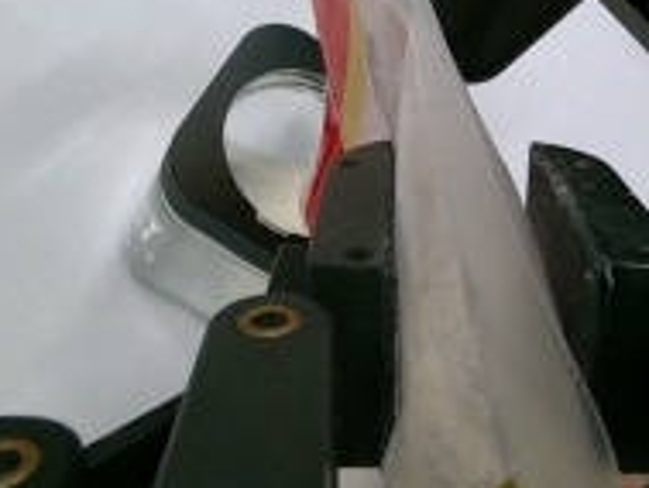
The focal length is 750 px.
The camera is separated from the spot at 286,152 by 32 cm.
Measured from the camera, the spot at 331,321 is 8 cm away.
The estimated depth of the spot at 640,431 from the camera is 8 cm.
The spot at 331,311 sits 8 cm from the camera.
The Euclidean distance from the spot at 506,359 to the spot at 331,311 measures 2 cm.
